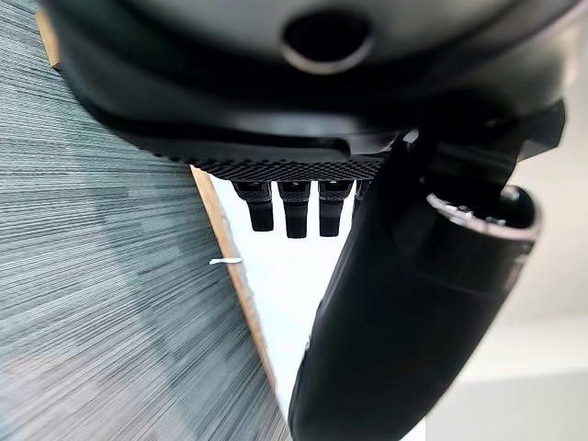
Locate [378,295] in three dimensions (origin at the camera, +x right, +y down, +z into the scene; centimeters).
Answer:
(1.7, 1.5, 6.6)

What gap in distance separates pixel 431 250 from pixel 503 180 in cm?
2.5

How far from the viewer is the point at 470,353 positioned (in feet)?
0.215

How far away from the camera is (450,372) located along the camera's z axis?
2.67 inches

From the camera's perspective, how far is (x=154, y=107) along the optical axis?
5.0cm

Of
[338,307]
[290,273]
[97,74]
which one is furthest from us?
[290,273]

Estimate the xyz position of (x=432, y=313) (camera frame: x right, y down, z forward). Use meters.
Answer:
(0.028, 0.019, 0.063)

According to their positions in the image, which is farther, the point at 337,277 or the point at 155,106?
the point at 337,277

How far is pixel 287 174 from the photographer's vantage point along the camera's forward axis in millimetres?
94

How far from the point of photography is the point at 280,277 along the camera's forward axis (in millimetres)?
671

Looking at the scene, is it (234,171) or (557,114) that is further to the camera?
(234,171)

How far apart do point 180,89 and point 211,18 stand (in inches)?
0.47

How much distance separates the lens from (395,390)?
0.235ft

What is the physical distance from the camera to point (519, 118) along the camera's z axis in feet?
0.206

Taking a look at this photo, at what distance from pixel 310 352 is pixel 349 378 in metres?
0.014

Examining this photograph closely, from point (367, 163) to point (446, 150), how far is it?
2.1 centimetres

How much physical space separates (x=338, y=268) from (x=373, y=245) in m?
0.015

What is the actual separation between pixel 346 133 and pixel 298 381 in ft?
0.253

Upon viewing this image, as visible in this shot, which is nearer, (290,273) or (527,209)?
(527,209)

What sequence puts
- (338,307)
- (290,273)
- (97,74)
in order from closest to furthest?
1. (97,74)
2. (338,307)
3. (290,273)

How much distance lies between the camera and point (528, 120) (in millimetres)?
63

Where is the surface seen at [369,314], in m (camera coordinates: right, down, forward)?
(0.015, 0.020, 0.068)

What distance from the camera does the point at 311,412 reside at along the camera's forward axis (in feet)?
0.260
